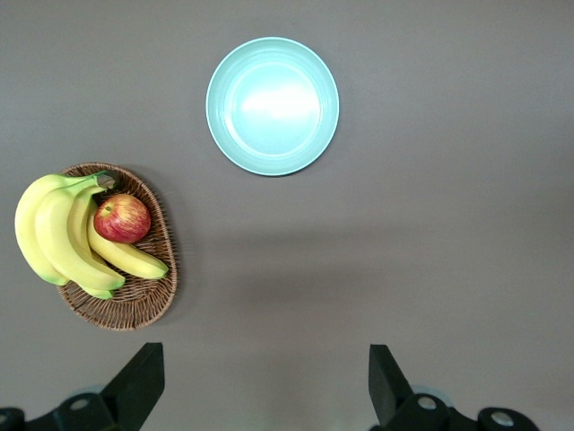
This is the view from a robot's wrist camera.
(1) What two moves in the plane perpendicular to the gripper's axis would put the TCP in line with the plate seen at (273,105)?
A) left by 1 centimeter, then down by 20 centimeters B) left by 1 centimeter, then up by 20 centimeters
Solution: B
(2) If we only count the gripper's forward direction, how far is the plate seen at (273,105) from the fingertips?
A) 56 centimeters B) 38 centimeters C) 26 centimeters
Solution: B
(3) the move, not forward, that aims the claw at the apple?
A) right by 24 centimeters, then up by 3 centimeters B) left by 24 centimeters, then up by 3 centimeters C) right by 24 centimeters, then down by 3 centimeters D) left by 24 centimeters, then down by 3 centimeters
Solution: B
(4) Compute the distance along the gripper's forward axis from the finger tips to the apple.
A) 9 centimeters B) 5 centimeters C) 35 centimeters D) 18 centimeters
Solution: C
